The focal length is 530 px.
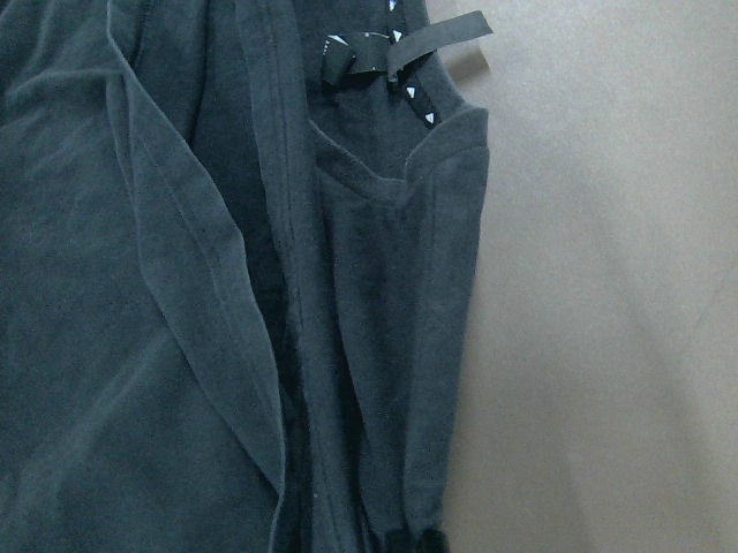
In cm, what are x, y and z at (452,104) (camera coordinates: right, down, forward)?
(3.6, -7.4, 23.1)

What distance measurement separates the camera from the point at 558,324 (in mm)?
225

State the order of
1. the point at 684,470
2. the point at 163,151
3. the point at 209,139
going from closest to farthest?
the point at 684,470 → the point at 163,151 → the point at 209,139

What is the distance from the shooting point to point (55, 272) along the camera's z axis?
0.849ft

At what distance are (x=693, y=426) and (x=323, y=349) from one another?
147mm

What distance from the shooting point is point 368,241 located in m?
0.218

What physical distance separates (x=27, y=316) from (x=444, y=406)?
0.205m

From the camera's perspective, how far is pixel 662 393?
212 millimetres

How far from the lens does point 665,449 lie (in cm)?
20.8

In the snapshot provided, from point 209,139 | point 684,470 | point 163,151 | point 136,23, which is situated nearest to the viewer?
point 684,470

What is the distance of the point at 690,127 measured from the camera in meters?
0.233

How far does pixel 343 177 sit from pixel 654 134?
0.456 feet

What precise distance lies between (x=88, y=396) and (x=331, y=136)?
160mm

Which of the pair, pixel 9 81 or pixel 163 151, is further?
pixel 9 81

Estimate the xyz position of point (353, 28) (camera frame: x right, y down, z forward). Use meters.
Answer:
(-0.008, -0.123, 0.265)

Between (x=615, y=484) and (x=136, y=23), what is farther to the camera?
(x=136, y=23)

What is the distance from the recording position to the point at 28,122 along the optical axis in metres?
0.289

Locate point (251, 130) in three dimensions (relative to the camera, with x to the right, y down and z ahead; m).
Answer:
(-0.056, -0.068, 0.253)

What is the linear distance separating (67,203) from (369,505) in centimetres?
21.1

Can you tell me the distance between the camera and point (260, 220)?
240 millimetres

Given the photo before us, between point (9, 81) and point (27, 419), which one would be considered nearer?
point (27, 419)

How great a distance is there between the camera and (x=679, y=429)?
20.9 cm

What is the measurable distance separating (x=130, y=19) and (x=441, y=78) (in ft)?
0.564
